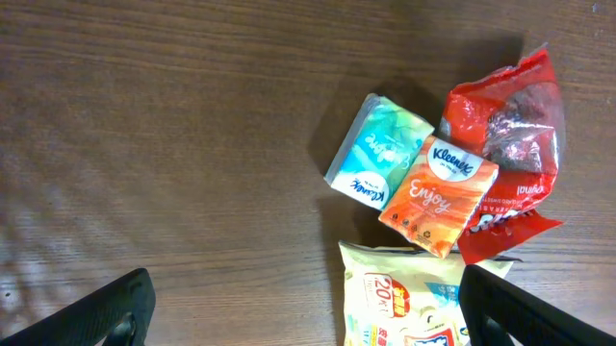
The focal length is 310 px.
Between the orange Kleenex pack seen at column 438, row 196 and the red snack bag seen at column 510, row 144, the end-of-arm tool is nearest to the orange Kleenex pack.
To line up with the teal tissue pack seen at column 377, row 155, the gripper must shift right.
Looking down the gripper's axis, the fingertips are behind the teal tissue pack seen at column 377, row 155 by 0.138m.
